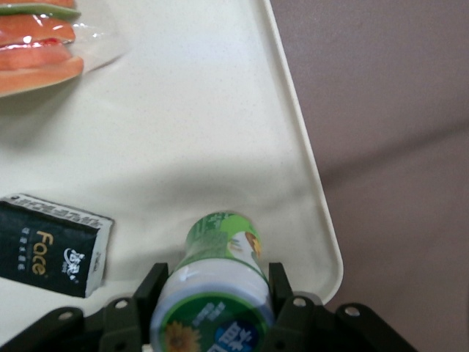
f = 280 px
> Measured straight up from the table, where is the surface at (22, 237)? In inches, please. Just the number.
1.1
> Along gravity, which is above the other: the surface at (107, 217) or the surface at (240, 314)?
surface at (240, 314)
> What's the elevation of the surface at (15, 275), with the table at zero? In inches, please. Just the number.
1.1
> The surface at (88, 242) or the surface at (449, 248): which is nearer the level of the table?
surface at (449, 248)
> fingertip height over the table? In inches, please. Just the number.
2.1
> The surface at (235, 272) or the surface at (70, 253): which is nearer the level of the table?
surface at (70, 253)
